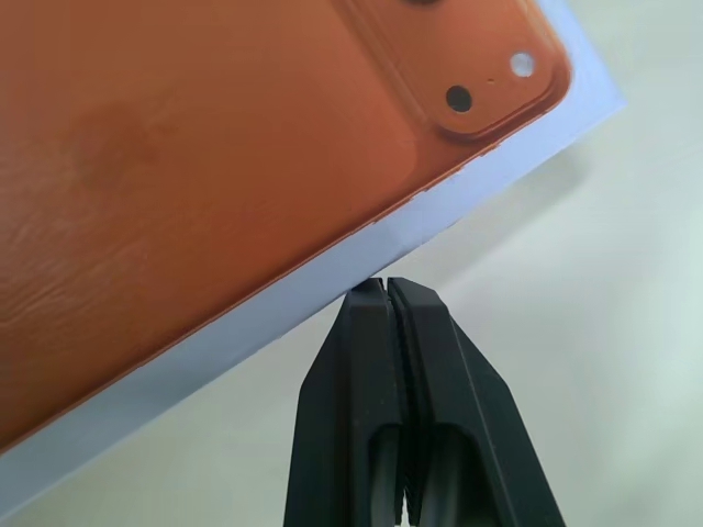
The estimated depth of point (x=490, y=99) from the camera is 4.1 inches.
Measured in 3D, the distance from point (x=31, y=193) to point (x=80, y=361) is 1.4 inches.
The estimated distance from point (x=15, y=293) to point (x=480, y=197) is 3.9 inches.
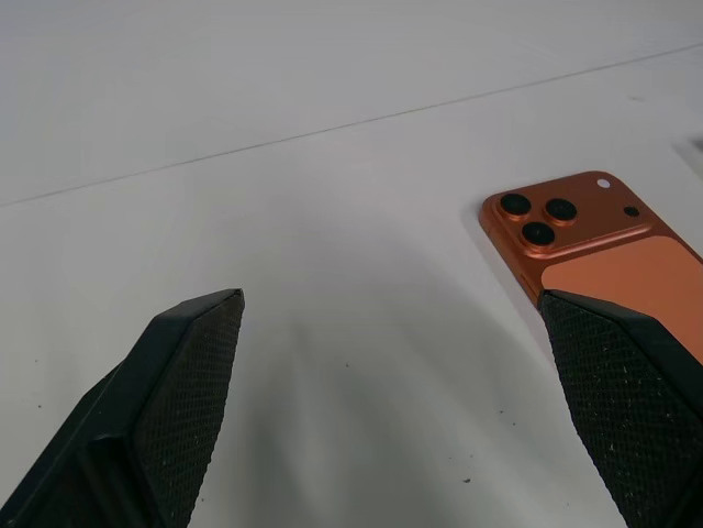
The estimated depth of point (x=121, y=376) from the camera is 2.5 inches.
Measured in 3D, the distance from point (x=234, y=349) to point (x=121, y=376) is 1.4 inches.
The estimated distance from point (x=542, y=259) to point (x=579, y=240) is 0.8 inches.
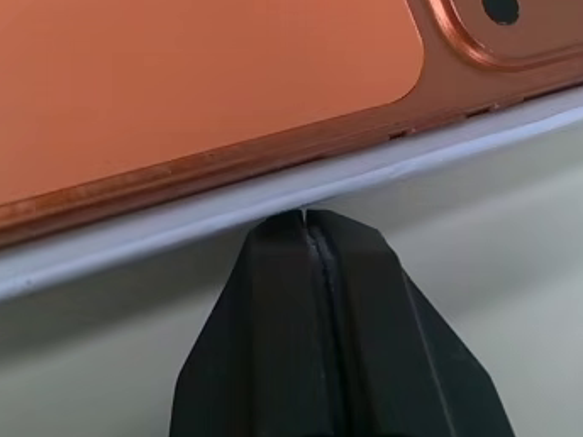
The estimated depth of point (x=58, y=46) from the camera is 3.2 inches.
Measured in 3D, the distance from point (x=22, y=256) to point (x=55, y=85) is 0.8 inches.
The estimated distance from point (x=90, y=33) to point (x=524, y=9) is 2.7 inches.
